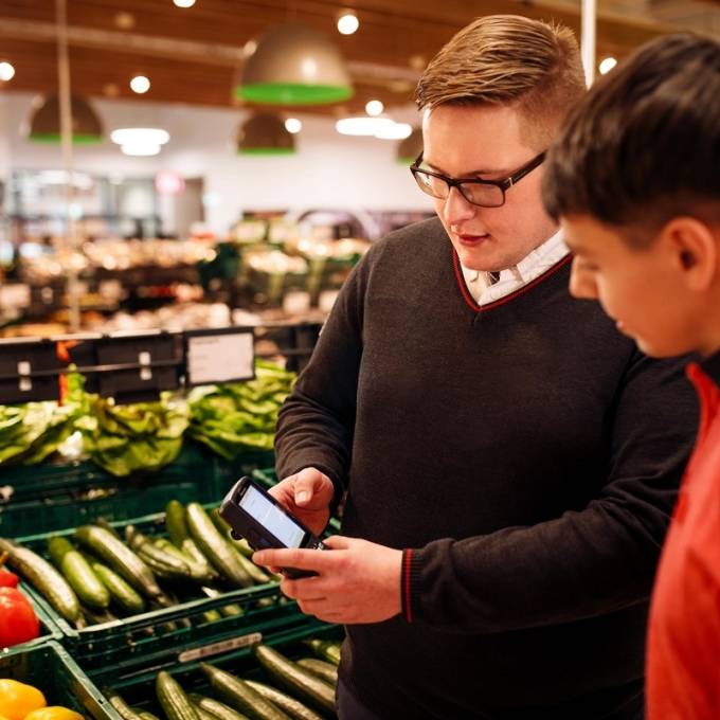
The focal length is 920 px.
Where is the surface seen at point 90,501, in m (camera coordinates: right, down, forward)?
(-0.82, 0.43, 2.79)

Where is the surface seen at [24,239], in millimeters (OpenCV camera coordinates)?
(-5849, -2098, 15977)

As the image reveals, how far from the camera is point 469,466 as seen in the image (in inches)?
55.5

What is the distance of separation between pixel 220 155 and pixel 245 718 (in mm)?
16327

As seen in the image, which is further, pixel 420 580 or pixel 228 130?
pixel 228 130

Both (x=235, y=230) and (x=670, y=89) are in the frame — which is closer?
(x=670, y=89)

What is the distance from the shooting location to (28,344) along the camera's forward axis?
260cm

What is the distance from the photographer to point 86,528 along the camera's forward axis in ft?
8.43

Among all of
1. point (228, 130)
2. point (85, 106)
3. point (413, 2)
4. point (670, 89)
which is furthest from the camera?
point (228, 130)

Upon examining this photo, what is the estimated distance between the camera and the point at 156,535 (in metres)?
2.76

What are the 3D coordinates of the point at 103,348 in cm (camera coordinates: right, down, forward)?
(-75, -3, 268)

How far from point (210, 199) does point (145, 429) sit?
49.7ft

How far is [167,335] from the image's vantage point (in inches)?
109

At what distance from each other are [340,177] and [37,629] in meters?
15.4

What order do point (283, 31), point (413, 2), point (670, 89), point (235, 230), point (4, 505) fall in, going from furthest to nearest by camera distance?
1. point (235, 230)
2. point (413, 2)
3. point (283, 31)
4. point (4, 505)
5. point (670, 89)

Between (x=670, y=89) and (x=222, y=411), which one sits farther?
(x=222, y=411)

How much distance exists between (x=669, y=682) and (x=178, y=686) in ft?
5.16

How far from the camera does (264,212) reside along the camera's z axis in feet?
44.2

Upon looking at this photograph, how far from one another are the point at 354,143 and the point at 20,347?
48.8ft

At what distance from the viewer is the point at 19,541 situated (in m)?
2.56

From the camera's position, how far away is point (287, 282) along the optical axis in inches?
331

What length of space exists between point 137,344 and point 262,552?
1541 millimetres

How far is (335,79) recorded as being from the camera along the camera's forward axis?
3908 mm
